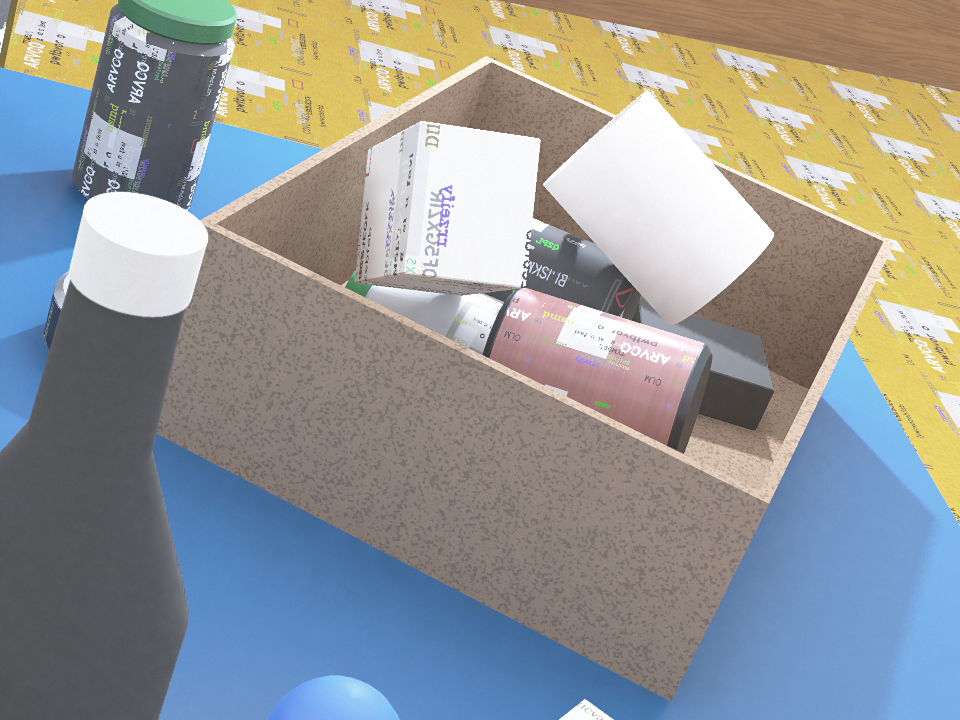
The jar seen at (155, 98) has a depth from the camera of 102.5 centimetres.
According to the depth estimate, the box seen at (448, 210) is 85.7 centimetres from the camera.
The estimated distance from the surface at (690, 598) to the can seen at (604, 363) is 13.7 centimetres.
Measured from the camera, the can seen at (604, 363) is 88.0 centimetres away.
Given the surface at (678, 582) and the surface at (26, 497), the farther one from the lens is the surface at (678, 582).
